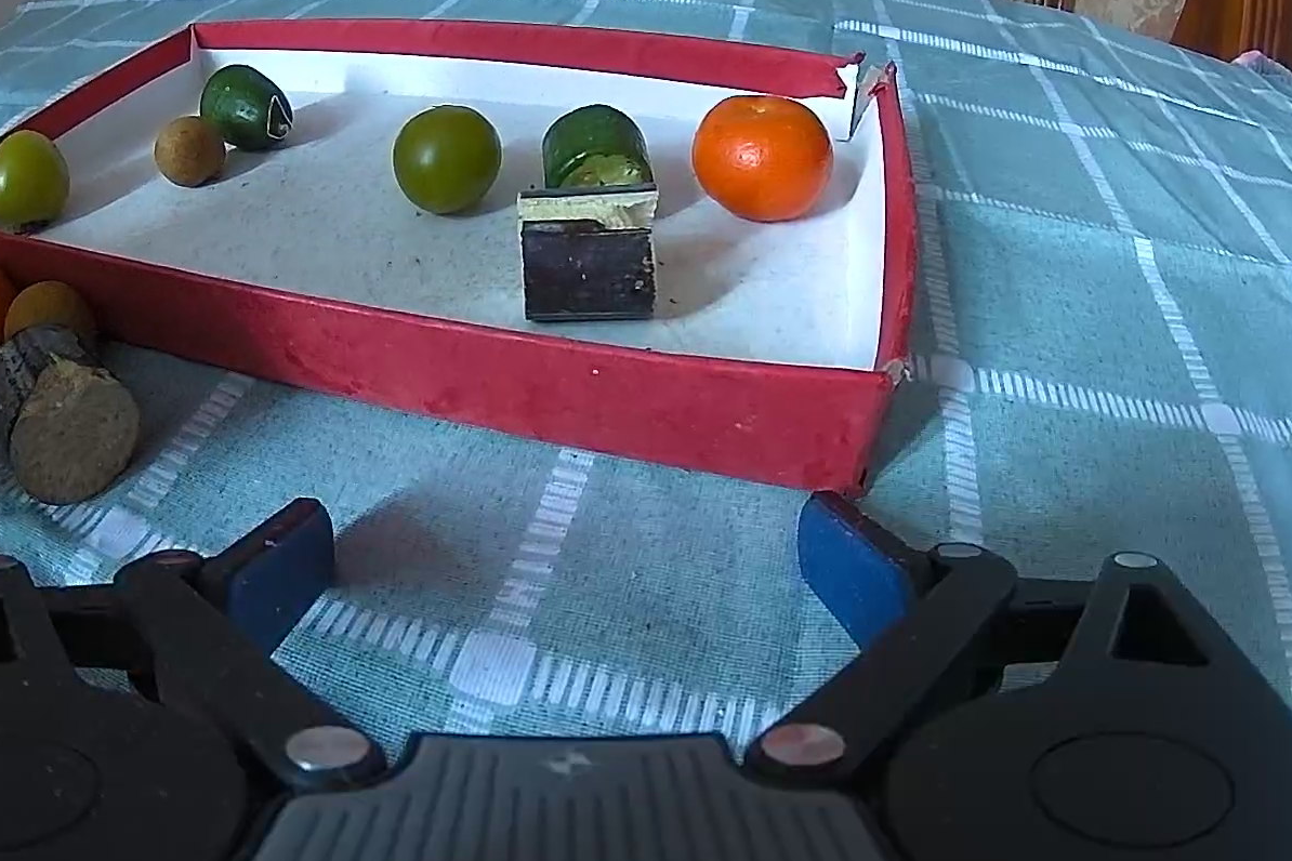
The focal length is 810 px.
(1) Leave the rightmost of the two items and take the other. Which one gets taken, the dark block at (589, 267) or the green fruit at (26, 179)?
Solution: the green fruit
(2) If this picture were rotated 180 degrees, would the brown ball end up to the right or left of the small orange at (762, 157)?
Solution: right
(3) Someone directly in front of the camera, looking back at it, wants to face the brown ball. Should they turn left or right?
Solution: right
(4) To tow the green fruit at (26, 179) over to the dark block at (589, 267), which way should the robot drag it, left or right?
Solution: right
